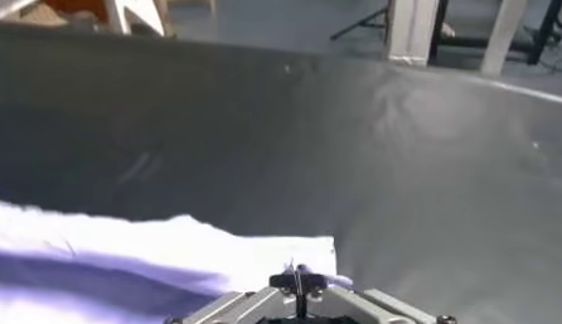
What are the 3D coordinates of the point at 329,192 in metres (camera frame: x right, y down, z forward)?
(0.043, 0.027, 0.369)

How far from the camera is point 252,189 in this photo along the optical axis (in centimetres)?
37.3

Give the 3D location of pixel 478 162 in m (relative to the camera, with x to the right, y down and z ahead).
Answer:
(0.186, 0.000, 0.392)

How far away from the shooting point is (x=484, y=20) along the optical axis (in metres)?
2.53

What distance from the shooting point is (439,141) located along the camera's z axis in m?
0.42

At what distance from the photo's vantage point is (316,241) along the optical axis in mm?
326

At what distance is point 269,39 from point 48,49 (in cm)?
191.3

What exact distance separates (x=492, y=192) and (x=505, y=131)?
9.5 centimetres

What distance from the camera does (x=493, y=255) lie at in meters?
0.31

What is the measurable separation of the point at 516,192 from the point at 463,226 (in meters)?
0.07

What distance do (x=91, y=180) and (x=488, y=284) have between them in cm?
34.7

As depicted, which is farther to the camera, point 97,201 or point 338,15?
point 338,15

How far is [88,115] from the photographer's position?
18.38 inches

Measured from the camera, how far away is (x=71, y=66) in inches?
21.77

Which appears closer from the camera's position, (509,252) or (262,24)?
(509,252)

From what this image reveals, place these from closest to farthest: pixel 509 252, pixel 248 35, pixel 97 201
pixel 509 252, pixel 97 201, pixel 248 35

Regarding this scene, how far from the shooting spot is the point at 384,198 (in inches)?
14.19
